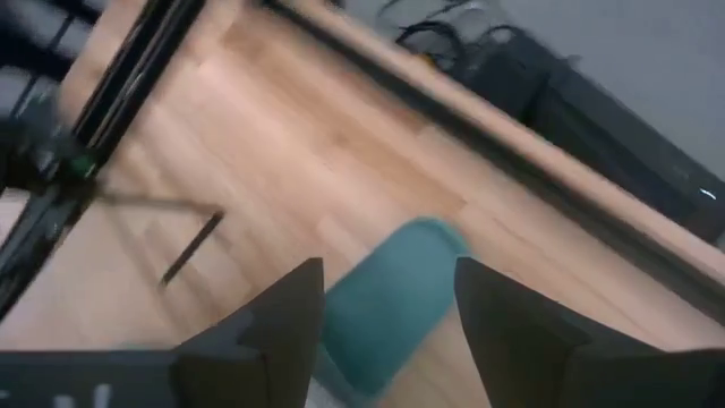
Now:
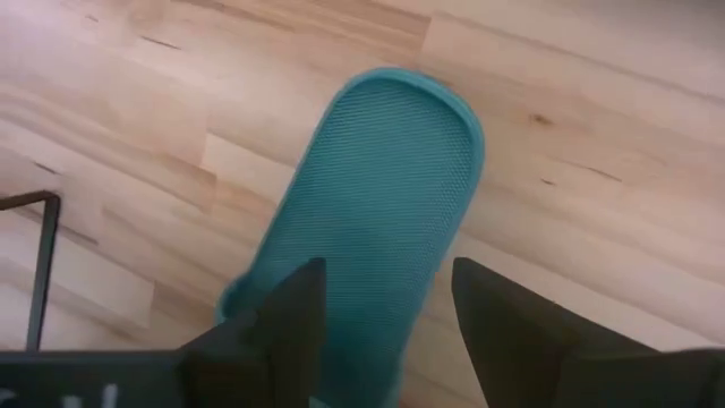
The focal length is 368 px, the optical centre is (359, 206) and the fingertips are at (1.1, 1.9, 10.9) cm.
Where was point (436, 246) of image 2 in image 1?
[431, 319]
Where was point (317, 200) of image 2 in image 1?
[377, 271]
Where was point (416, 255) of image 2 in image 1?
[419, 320]
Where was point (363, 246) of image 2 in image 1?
[392, 305]
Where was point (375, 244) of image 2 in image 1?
[399, 306]
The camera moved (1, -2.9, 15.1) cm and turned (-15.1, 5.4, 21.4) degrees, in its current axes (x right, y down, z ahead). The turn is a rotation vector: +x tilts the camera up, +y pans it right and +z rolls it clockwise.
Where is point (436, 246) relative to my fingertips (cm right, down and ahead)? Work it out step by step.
Match in image 1: (431, 319)
Lens distortion: small
Without the rotation = (431, 319) rotated by (15.1, -5.4, -21.4) degrees = (411, 194)
Parallax in y = 194 − 246 = -52 px
Pixels from centre = 194 − 206 = -12 px
Depth = (focal length × move down − pixels from centre × move ahead) ÷ parallax = (368 × (-2.9) − (-12) × 15.1) ÷ (-52) = (-1067.2 − (-181.2)) ÷ (-52) = -886 ÷ (-52) = 17.0 cm
Right of the camera = (x − centre x) × depth ÷ focal length = (436 − 359) × 17.0 ÷ 368 = 3.6 cm
Down from the camera = (y − centre y) × depth ÷ focal length = (246 − 206) × 17.0 ÷ 368 = 1.8 cm
Offset = (right, down, depth) − fingertips = (3.6, 1.8, 17.0) − (1.1, 1.9, 10.9) = (2.5, -0.1, 6.1) cm
Is that point where the fingertips would close? no
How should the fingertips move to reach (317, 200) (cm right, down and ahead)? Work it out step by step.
Match in image 1: (377, 271)
Lens distortion: small
Without the rotation = (377, 271) rotated by (15.1, -5.4, -21.4) degrees = (347, 171)
Parallax in x = 347 − 317 = 30 px
Pixels from centre = 347 − 359 = -12 px
Depth = (focal length × move right − pixels from centre × move ahead) ÷ parallax = (368 × 1 − (-12) × 15.1) ÷ 30 = (368 − (-181.2)) ÷ 30 = 549.2 ÷ 30 = 18.3 cm
Right of the camera = (x − centre x) × depth ÷ focal length = (317 − 359) × 18.3 ÷ 368 = -2.1 cm
Down from the camera = (y − centre y) × depth ÷ focal length = (200 − 206) × 18.3 ÷ 368 = -0.3 cm
Offset = (right, down, depth) − fingertips = (-2.1, -0.3, 18.3) − (1.1, 1.9, 10.9) = (-3.2, -2.2, 7.4) cm
Is that point where the fingertips would close? no
